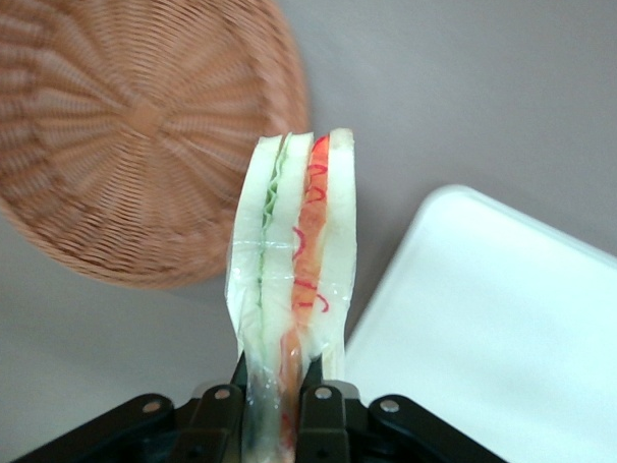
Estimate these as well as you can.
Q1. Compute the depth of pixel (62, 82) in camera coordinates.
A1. 35.5 centimeters

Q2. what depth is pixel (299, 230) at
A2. 16.5 centimeters

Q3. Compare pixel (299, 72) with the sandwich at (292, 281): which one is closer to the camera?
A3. The sandwich at (292, 281)

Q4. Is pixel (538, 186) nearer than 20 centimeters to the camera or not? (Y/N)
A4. N

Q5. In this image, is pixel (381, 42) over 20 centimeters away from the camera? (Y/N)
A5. Y

